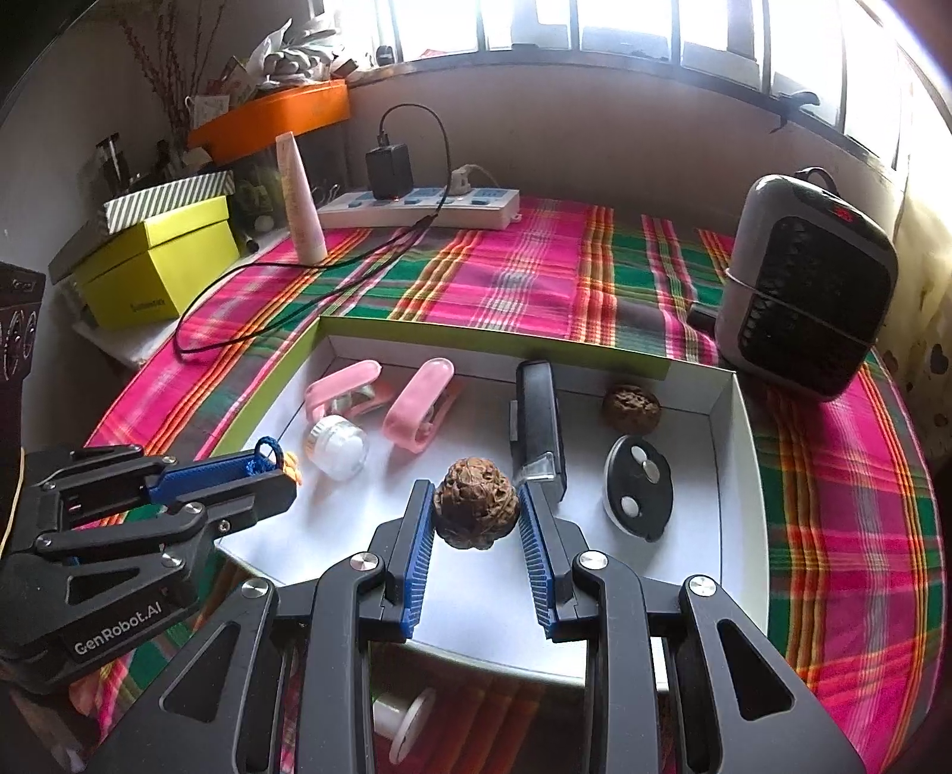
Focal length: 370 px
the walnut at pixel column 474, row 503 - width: 26 millimetres
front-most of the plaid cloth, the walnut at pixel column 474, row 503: the walnut
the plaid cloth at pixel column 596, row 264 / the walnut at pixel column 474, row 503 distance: 267 millimetres
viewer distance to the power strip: 342 millimetres
